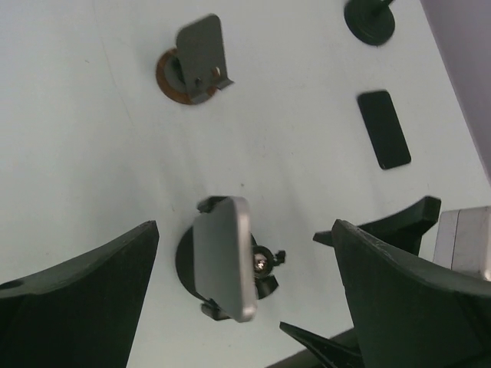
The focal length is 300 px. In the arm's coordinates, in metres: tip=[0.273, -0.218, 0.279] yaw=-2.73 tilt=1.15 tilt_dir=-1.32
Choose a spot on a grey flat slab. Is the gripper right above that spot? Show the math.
Grey flat slab: pixel (222, 257)
Going straight down, the gripper lands at: (227, 228)
Gap right in the picture ≈ 0.003 m
Gap up in the picture ≈ -0.016 m
Picture right, in the arm's axes = (cos(yaw), sin(yaw)) = (cos(-2.73), sin(-2.73)) = (-0.916, -0.400)
Picture up, in the arm's axes = (-sin(yaw), cos(yaw)) = (0.400, -0.916)
Move = gap right × picture right + gap up × picture up = 0.003 × (-0.916, -0.400) + (-0.016) × (0.400, -0.916) = (-0.009, 0.013) m
Goal = tip + move = (0.273, -0.218) + (-0.009, 0.013) = (0.264, -0.205) m
Distance to move = √((-0.009)² + 0.013²) = 0.016 m
Lined up (within 0.02 m)? 0.016 < 0.02, so yes
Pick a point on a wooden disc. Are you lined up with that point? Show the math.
Wooden disc: pixel (165, 80)
Going straight down, the gripper lands at: (227, 228)
Gap right in the picture ≈ -0.035 m
Gap up in the picture ≈ 0.234 m
Picture right, in the arm's axes = (cos(yaw), sin(yaw)) = (cos(-2.73), sin(-2.73)) = (-0.916, -0.400)
Picture up, in the arm's axes = (-sin(yaw), cos(yaw)) = (0.400, -0.916)
Move = gap right × picture right + gap up × picture up = -0.035 × (-0.916, -0.400) + 0.234 × (0.400, -0.916) = (0.126, -0.200) m
Goal = tip + move = (0.273, -0.218) + (0.126, -0.200) = (0.399, -0.418) m
Distance to move = √(0.126² + (-0.200)²) = 0.236 m
Lined up (within 0.02 m)? 0.236 ≥ 0.02, so no
